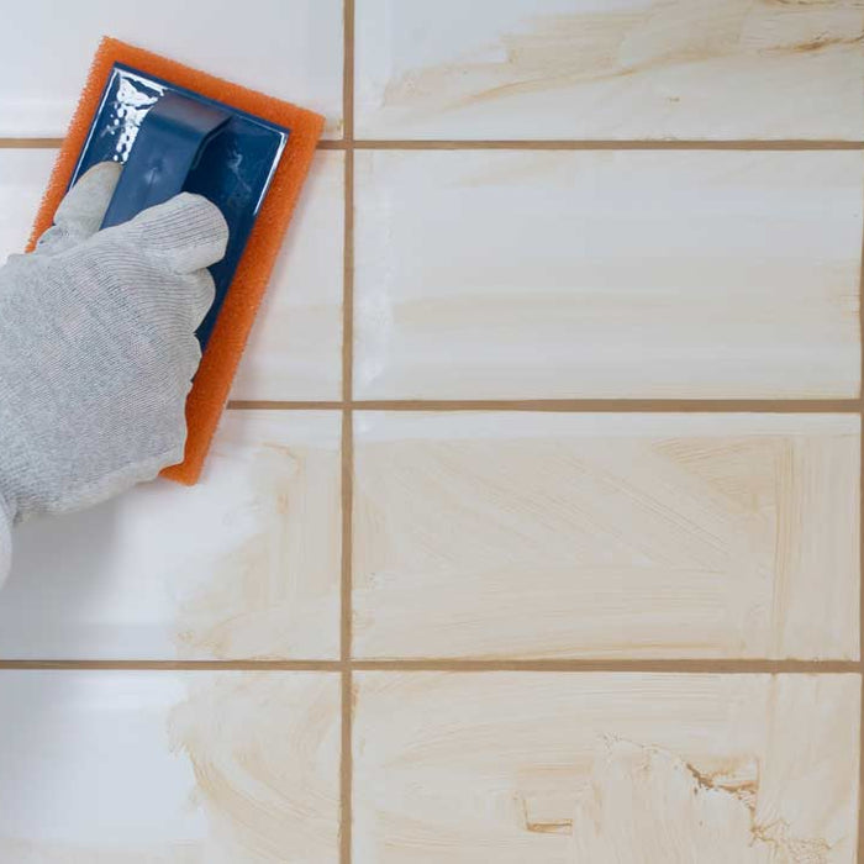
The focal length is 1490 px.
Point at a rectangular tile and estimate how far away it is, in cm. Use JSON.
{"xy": [606, 273], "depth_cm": 58.8}
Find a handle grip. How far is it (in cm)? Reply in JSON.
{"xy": [163, 154], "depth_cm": 55.4}
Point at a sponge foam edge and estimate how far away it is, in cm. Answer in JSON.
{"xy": [257, 245], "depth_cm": 57.9}
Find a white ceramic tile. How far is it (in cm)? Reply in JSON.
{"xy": [605, 535], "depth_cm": 59.2}
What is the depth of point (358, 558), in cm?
59.2
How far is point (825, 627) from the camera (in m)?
0.593
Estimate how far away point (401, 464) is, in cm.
59.1
